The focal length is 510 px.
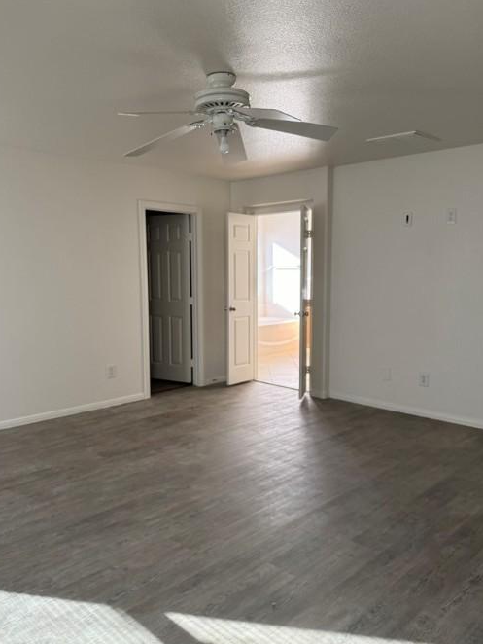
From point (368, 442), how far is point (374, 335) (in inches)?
54.1

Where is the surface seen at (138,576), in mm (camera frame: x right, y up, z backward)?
(-492, -1215, -2444)

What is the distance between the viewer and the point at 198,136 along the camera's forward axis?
4.09 meters

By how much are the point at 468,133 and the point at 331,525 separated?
3.17m

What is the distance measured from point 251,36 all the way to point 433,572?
2666 mm

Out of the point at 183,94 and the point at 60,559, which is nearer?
the point at 60,559

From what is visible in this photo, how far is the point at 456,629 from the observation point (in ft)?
6.71

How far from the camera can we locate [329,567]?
8.13ft

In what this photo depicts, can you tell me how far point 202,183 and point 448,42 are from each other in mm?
3954

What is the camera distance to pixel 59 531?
2.88 metres

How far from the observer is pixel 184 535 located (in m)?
2.80

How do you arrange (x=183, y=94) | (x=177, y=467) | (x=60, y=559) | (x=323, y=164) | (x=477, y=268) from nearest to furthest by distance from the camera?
(x=60, y=559) < (x=183, y=94) < (x=177, y=467) < (x=477, y=268) < (x=323, y=164)

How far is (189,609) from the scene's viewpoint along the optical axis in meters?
2.20

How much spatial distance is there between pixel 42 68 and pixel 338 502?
119 inches

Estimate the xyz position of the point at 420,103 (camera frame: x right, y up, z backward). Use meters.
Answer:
(1.16, 1.42, -3.30)

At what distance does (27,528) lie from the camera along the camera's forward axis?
2.92 meters

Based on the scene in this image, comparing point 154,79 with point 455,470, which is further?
point 455,470

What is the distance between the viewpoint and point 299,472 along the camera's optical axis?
363 centimetres

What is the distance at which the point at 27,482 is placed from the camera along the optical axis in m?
3.55

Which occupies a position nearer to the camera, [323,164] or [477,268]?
[477,268]

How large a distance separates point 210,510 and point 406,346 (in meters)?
2.79

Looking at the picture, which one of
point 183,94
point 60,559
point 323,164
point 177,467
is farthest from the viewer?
point 323,164

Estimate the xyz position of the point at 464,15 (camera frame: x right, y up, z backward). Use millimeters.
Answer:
(952, 1311, -2169)
